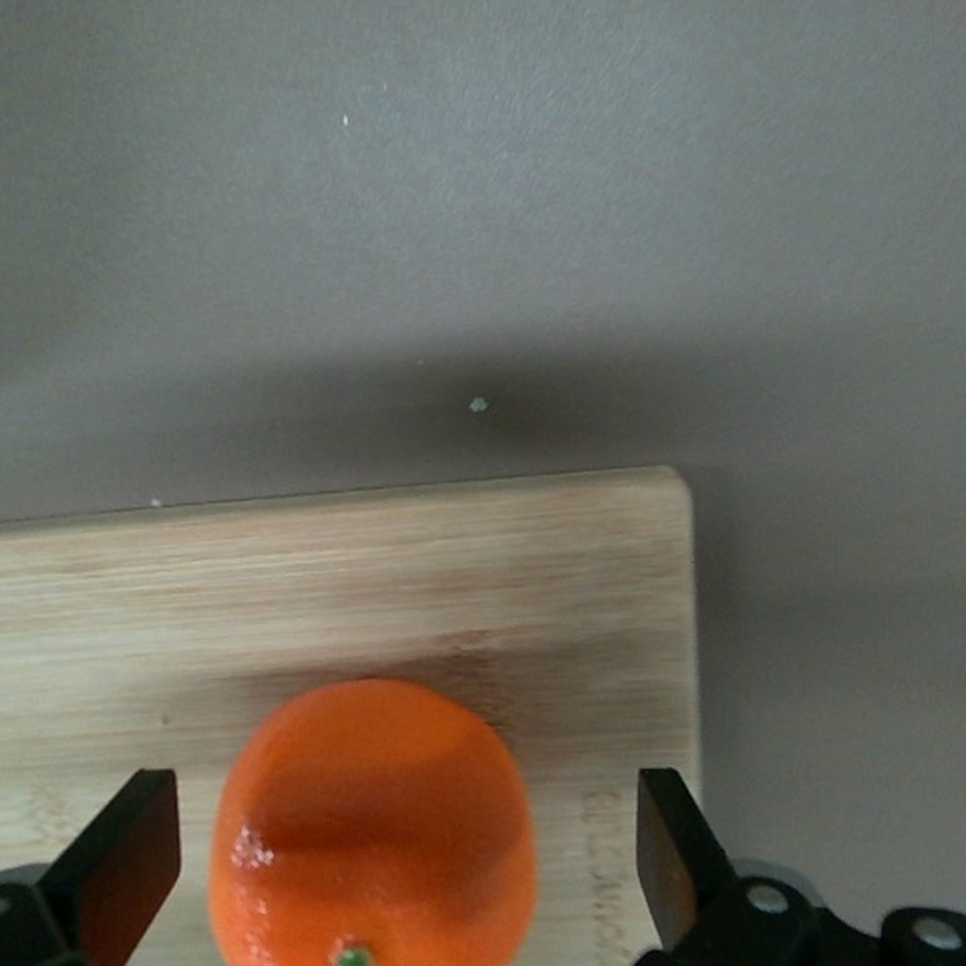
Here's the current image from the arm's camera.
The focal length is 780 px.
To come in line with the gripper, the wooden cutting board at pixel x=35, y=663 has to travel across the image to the right.
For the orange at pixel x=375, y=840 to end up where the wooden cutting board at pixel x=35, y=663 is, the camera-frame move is 9.5 centimeters left, 2.2 centimeters up and 5.3 centimeters forward.
